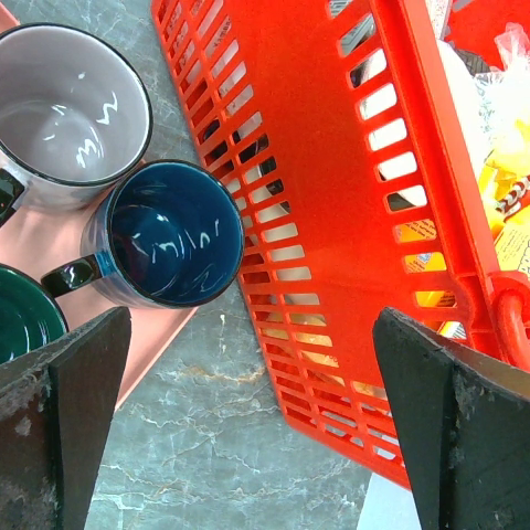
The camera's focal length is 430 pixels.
What is the remaining forward travel for the fingers to reach the red basket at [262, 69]? ~0.172 metres
Lateral shift needed to align the end effector with the navy mug? 0.067 metres to the left
Could you work out how far sideways the hand has to go to line up with the red basket? 0.008 metres to the right
